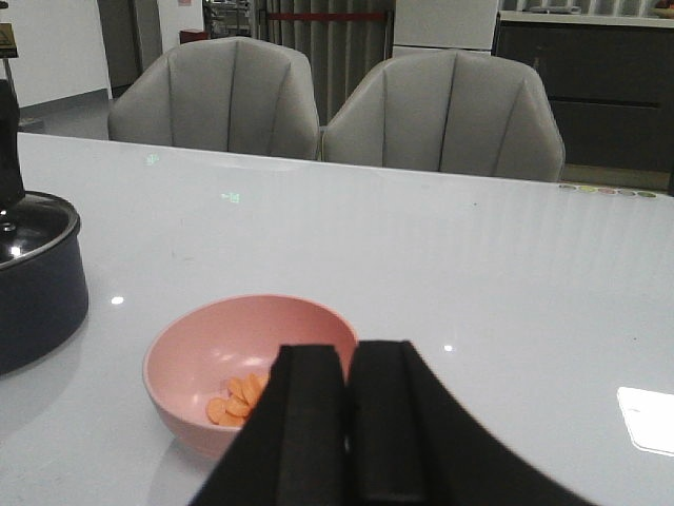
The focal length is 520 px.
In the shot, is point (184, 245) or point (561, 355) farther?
point (184, 245)

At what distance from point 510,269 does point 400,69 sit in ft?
2.293

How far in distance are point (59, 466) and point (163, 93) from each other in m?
1.028

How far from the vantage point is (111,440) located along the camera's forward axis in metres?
0.336

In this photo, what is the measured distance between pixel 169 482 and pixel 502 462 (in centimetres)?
28.8

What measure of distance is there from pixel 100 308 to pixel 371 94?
800 mm

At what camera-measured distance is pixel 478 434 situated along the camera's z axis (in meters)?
0.080

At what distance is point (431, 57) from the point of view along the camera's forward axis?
114.0 cm

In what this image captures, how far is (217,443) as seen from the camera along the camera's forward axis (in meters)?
0.291

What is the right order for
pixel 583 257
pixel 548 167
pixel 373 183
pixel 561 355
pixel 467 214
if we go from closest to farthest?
pixel 561 355
pixel 583 257
pixel 467 214
pixel 373 183
pixel 548 167

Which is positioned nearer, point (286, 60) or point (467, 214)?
point (467, 214)

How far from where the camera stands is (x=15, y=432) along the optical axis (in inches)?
13.38

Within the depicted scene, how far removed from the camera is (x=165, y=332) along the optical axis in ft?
1.151

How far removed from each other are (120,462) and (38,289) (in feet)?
0.476

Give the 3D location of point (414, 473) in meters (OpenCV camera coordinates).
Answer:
(0.012, 0.035, 0.078)

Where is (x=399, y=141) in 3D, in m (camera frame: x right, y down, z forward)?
(0.145, -0.218, 1.140)

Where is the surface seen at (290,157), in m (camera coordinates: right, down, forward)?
(-0.095, -0.181, 1.130)

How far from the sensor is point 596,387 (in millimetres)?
396

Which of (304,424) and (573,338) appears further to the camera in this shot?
(573,338)

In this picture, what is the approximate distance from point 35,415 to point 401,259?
0.371 m

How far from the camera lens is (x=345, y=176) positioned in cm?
84.0

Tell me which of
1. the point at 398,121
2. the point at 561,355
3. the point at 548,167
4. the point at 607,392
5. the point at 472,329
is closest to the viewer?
the point at 607,392

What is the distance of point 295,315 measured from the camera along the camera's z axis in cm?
39.4
